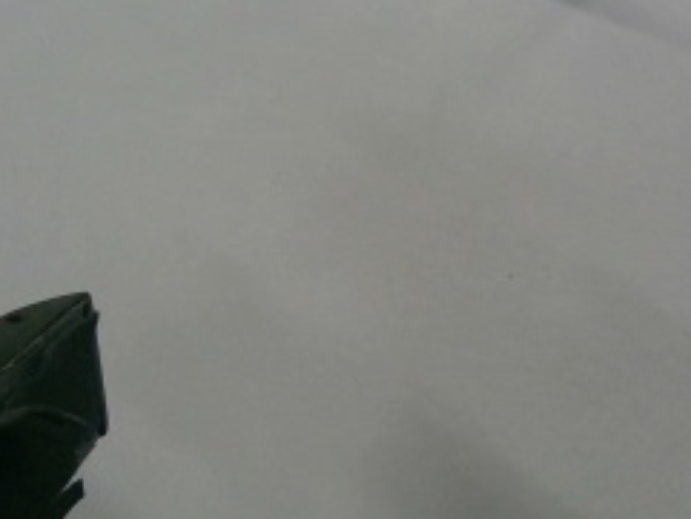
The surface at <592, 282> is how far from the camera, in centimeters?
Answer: In camera coordinates, the surface at <592, 282> has a depth of 17 cm.
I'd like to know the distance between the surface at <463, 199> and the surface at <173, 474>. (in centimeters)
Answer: As the crow flies, the surface at <463, 199> to the surface at <173, 474> is 11 cm.
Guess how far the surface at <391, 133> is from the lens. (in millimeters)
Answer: Relative to the camera, the surface at <391, 133> sits at a depth of 201 mm.
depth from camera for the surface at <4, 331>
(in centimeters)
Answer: The estimated depth of the surface at <4, 331> from the camera is 8 cm.
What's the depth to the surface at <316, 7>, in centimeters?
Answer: The camera sees the surface at <316, 7> at a depth of 24 cm.
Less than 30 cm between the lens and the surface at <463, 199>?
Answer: yep
